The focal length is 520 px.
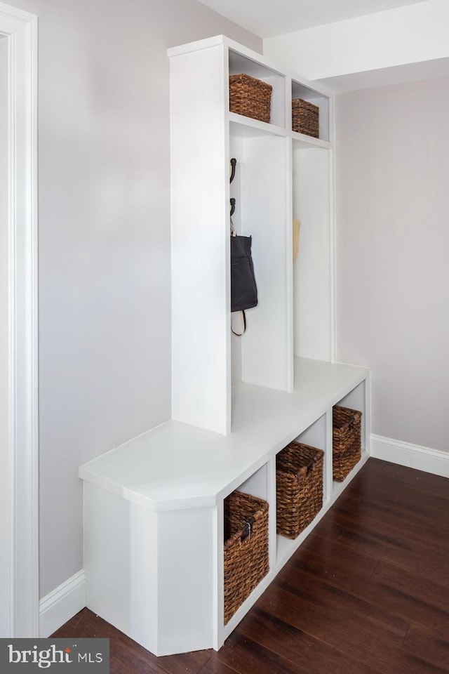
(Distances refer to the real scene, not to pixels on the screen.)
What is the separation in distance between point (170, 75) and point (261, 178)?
2.30 feet

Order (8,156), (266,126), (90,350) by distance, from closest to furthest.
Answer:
(8,156) < (90,350) < (266,126)

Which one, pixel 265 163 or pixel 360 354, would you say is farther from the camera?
pixel 360 354

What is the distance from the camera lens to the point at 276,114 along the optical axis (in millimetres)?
2535

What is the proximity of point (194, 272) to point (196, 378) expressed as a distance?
471 millimetres

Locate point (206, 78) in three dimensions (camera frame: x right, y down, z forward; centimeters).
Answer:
(-7, -105, 211)

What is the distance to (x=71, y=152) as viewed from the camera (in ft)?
5.93

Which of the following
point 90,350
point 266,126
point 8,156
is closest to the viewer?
point 8,156

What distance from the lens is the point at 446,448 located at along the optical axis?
2975 millimetres

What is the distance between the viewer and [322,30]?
2768mm

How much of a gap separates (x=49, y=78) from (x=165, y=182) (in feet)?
2.12

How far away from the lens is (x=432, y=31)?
2.48 meters

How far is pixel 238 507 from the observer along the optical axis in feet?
7.12

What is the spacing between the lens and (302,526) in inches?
93.2

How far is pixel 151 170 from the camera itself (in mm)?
2160

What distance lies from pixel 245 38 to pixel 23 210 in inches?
72.3

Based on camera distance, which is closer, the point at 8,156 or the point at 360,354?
the point at 8,156

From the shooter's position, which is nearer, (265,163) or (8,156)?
(8,156)

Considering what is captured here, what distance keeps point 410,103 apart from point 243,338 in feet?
5.28

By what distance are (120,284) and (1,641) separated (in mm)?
1316

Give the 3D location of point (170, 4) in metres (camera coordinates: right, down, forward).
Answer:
(-0.23, -1.43, 2.22)

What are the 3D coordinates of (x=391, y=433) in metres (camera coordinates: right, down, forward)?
(1.02, 0.59, 3.17)

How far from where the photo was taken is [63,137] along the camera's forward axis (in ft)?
5.83
